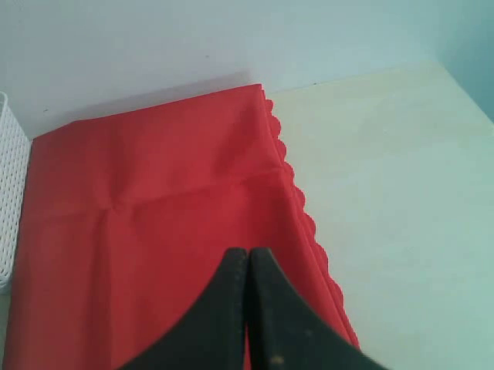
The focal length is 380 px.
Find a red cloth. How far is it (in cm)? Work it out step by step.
Pixel: (141, 196)
Edges: (19, 242), (305, 215)
Apparent size = sqrt((305 - 19)**2 + (242 - 215)**2) = 287 px
Actual size ~ 30.0 cm
Distance = focal length * actual size / apparent size = 380 * 30.0 / 287 = 39.7 cm
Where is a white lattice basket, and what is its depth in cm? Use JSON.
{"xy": [14, 142], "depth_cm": 44.0}
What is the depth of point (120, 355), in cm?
33.5
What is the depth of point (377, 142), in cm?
47.4
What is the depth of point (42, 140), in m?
0.48
